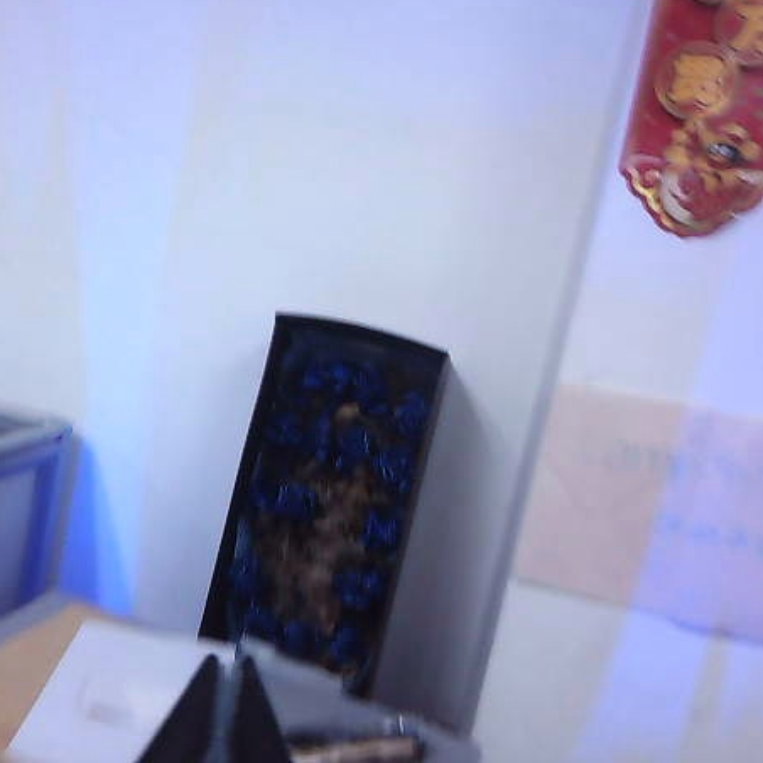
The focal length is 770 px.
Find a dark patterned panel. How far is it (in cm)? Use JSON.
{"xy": [338, 495], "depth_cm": 92.9}
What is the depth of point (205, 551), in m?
1.070
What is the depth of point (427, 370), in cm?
90.9
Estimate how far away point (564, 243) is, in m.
0.937
